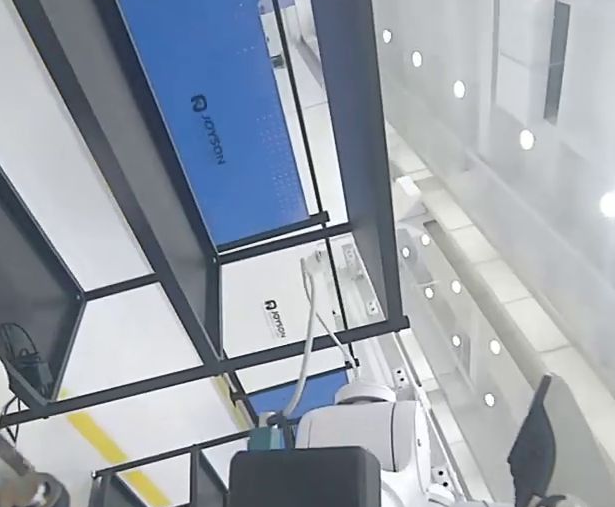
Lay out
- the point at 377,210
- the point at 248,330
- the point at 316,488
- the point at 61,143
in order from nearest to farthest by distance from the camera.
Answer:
the point at 316,488 < the point at 377,210 < the point at 61,143 < the point at 248,330

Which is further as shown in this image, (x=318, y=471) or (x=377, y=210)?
(x=377, y=210)

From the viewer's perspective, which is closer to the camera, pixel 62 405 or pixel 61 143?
pixel 62 405

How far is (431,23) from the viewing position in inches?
227.76

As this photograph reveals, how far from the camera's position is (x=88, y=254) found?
104.18 inches

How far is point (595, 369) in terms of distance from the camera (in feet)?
16.953

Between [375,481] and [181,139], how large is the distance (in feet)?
9.416

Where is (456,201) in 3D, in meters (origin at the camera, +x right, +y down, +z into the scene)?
(1.832, -0.627, 6.135)

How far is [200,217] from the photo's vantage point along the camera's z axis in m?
1.070

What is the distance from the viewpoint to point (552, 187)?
17.269 feet

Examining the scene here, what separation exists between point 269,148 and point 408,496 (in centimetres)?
283.0

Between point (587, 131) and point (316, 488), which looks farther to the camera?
point (587, 131)

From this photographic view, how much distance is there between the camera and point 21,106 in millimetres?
2396

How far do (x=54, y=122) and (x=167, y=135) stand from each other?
1.917 m

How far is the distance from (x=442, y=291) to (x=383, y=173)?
550.4cm

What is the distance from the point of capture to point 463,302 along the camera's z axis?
18.892ft

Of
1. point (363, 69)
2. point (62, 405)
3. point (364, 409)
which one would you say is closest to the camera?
point (364, 409)

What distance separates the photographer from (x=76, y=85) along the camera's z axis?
0.583 meters

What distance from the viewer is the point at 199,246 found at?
107.7cm

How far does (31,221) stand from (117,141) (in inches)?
20.93

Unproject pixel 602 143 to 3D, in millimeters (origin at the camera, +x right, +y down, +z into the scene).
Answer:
(2759, -1027, 4697)

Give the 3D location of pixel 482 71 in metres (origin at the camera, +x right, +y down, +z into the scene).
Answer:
(1.845, -1.892, 5.486)

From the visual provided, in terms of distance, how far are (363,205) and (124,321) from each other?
2200 mm
